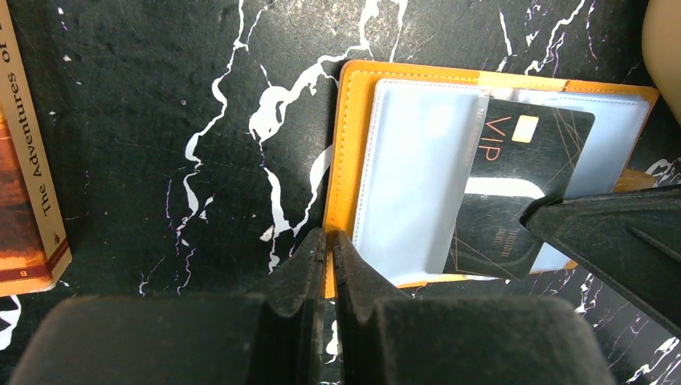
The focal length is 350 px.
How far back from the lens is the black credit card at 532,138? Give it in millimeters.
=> 146 mm
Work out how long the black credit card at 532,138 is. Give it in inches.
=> 3.3 in
